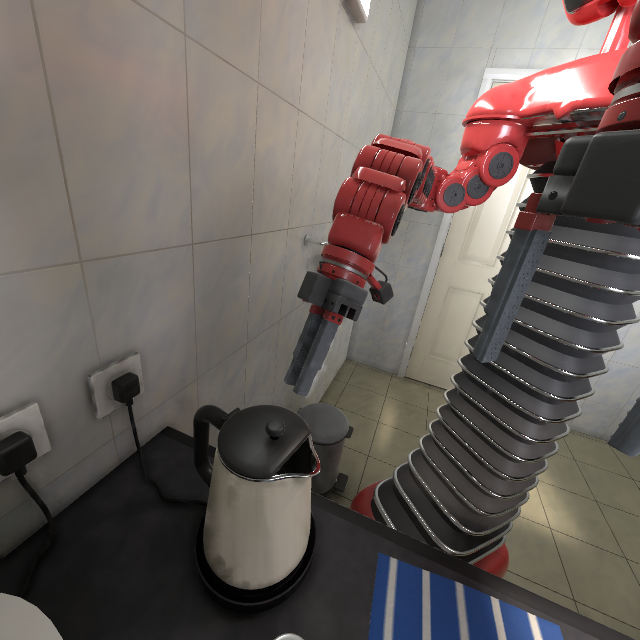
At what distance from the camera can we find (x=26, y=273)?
34.8 cm

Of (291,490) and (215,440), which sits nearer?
(291,490)

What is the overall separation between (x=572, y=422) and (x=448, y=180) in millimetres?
2307

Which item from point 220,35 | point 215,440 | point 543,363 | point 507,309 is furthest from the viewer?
point 215,440

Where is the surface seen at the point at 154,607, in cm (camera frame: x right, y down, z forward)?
(-21.1, 36.6, 38.2)

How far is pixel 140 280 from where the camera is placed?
492mm

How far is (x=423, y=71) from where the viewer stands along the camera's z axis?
5.803ft

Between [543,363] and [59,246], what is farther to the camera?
[543,363]

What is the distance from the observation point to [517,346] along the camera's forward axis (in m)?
0.834

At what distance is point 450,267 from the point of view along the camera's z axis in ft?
6.810

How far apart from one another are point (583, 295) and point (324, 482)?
1211 millimetres

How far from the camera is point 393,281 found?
7.369 feet

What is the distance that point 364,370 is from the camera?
2490mm

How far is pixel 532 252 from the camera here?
0.198m

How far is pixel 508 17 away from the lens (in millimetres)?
1570

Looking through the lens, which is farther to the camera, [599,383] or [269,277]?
[599,383]

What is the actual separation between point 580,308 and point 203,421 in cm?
84.5

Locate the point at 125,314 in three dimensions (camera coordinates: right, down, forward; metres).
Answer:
(-0.313, -0.009, 0.483)

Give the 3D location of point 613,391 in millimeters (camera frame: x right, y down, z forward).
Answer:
(1931, 470, 1975)

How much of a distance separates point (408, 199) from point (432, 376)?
7.348 ft

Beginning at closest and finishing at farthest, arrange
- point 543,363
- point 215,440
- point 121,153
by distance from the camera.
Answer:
point 121,153 < point 543,363 < point 215,440

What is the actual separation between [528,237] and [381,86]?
1679 millimetres

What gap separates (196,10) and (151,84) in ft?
0.499
